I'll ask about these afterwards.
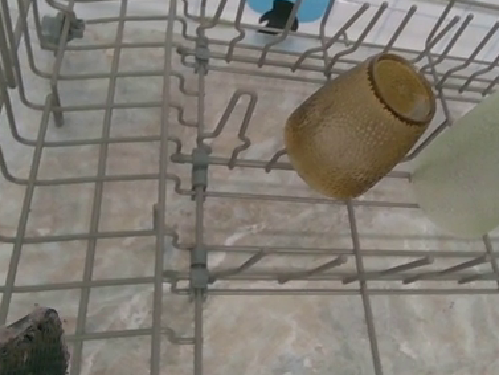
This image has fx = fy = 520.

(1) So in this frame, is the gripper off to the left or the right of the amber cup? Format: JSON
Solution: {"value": "left"}
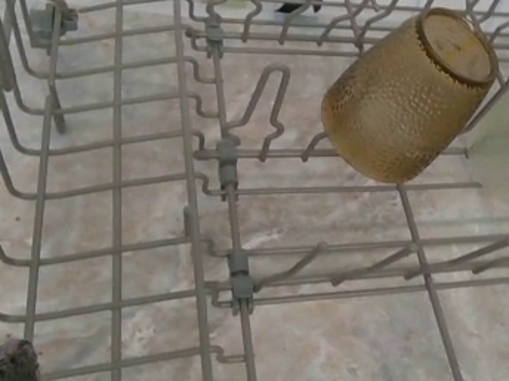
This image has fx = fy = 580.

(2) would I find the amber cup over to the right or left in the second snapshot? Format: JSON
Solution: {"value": "right"}
